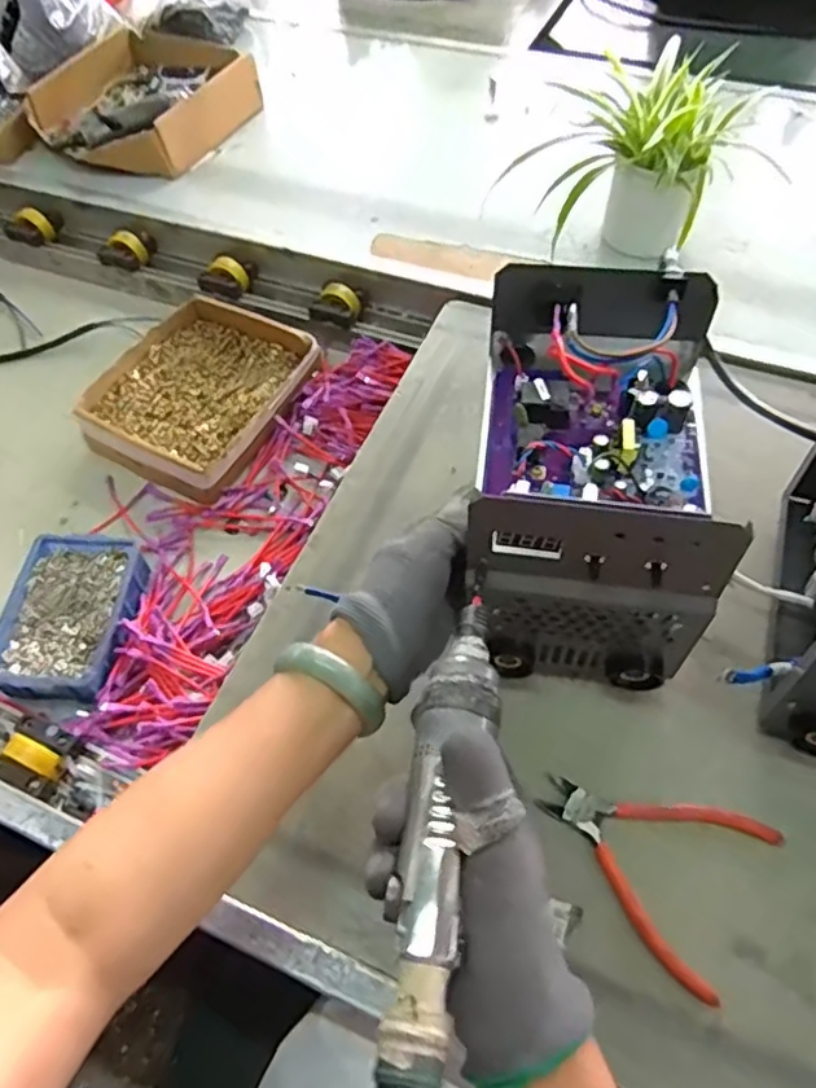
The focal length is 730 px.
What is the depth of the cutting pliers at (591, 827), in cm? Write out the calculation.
Opposite edges: (549, 776), (718, 1007)
True size parallel to the image plane ≈ 18.6 cm
Apparent size = √((718 − 549)² + (1007 − 776)²) = 286 px
Depth = focal length × true size ÷ apparent size = 730 × 18.6 ÷ 286 = 47.5 cm
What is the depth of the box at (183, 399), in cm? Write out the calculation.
Opposite edges: (254, 313), (137, 475)
True size parallel to the image plane ≈ 21.8 cm
Apparent size = √((254 − 137)² + (475 − 313)²) = 200 px
Depth = focal length × true size ÷ apparent size = 730 × 21.8 ÷ 200 = 79.6 cm
